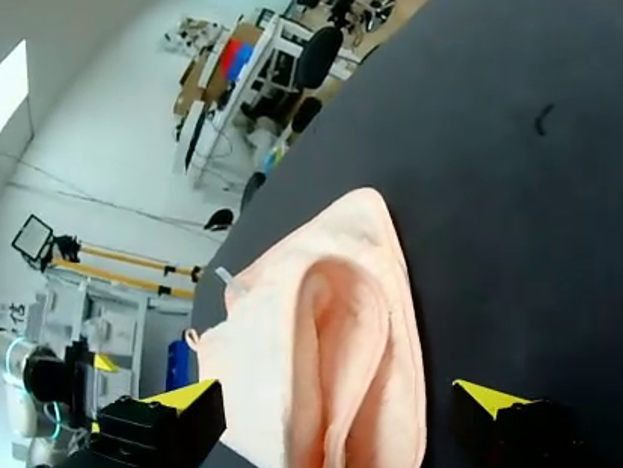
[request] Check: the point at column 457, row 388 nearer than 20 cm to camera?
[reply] Yes.
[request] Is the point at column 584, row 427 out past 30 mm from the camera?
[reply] Yes.
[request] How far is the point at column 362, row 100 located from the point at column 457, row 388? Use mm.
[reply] 267 mm.
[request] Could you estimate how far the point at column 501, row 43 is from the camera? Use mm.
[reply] 147 mm.
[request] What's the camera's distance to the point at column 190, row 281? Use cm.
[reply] 229.4 cm.
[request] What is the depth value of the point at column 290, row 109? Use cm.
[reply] 287.3 cm.
